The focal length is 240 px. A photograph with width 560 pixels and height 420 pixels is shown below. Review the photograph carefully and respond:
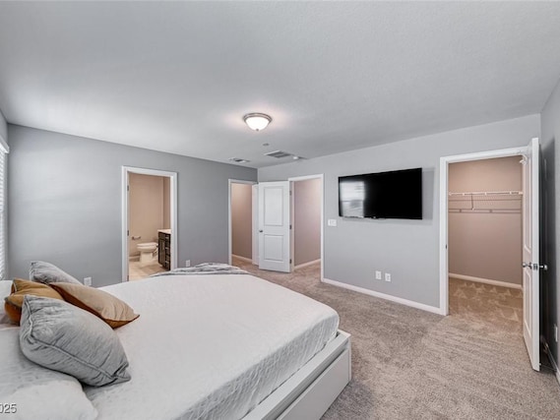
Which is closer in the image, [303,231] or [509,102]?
[509,102]

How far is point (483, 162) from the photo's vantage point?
4.35 meters

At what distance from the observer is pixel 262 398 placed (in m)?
1.27

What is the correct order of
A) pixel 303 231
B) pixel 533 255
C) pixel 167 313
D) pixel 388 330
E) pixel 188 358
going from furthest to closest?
pixel 303 231 > pixel 388 330 > pixel 533 255 > pixel 167 313 > pixel 188 358

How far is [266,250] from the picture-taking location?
5.46 metres

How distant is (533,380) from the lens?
1.94 meters

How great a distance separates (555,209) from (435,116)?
1.31 m

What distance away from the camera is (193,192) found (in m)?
4.54

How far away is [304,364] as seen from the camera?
60.9 inches

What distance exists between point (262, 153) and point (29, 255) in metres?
3.45

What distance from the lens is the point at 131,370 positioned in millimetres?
1124

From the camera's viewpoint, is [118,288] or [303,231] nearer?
[118,288]

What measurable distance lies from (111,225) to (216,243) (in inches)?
73.7

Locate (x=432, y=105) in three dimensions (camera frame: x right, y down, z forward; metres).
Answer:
(1.47, -1.01, 2.36)

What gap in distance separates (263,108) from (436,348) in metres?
2.90

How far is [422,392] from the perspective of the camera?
182 centimetres

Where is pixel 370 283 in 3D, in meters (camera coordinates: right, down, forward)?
(1.43, 1.18, 3.85)

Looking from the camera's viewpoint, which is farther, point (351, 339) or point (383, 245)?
point (383, 245)

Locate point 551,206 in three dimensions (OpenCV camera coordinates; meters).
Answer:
(2.35, -0.03, 2.14)

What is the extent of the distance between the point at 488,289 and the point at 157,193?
758cm

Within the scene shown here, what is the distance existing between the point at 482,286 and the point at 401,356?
310cm

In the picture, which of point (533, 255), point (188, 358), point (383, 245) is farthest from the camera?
point (383, 245)

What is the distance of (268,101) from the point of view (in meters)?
2.24
